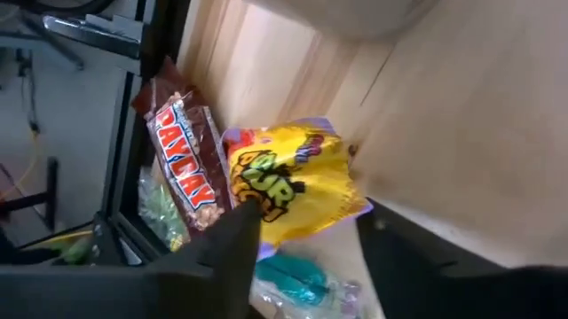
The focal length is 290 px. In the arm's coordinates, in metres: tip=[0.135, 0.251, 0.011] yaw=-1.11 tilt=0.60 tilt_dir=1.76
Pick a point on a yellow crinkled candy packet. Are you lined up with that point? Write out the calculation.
Yellow crinkled candy packet: at (288, 181)
Going straight down, the gripper lands at: (312, 211)
Gap right in the image ~ -0.005 m
Gap up in the image ~ 0.013 m
Image right, in the arm's axes = (cos(yaw), sin(yaw)) = (cos(-1.11), sin(-1.11)) = (0.445, -0.896)
Image up, in the arm's axes = (-sin(yaw), cos(yaw)) = (0.896, 0.445)
Move = gap right * image right + gap up * image up = -0.005 * (0.445, -0.896) + 0.013 * (0.896, 0.445) = (0.009, 0.010) m
Target = tip + move = (0.135, 0.251) + (0.009, 0.010) = (0.144, 0.261) m
Distance to move = sqrt(0.009**2 + 0.010**2) = 0.013 m
Lined up (within 0.02 m)? 0.013 < 0.02, so yes
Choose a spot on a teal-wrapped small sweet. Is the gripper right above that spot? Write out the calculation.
Teal-wrapped small sweet: at (293, 276)
Going straight down, the gripper lands at: (312, 211)
Gap right in the image ~ -0.021 m
Gap up in the image ~ -0.047 m
Image right, in the arm's axes = (cos(yaw), sin(yaw)) = (cos(-1.11), sin(-1.11)) = (0.445, -0.896)
Image up, in the arm's axes = (-sin(yaw), cos(yaw)) = (0.896, 0.445)
Move = gap right * image right + gap up * image up = -0.021 * (0.445, -0.896) + (-0.047) * (0.896, 0.445) = (-0.051, -0.002) m
Target = tip + move = (0.135, 0.251) + (-0.051, -0.002) = (0.084, 0.249) m
Distance to move = sqrt((-0.051)**2 + (-0.002)**2) = 0.051 m
Lined up (within 0.02 m)? 0.051 >= 0.02, so no
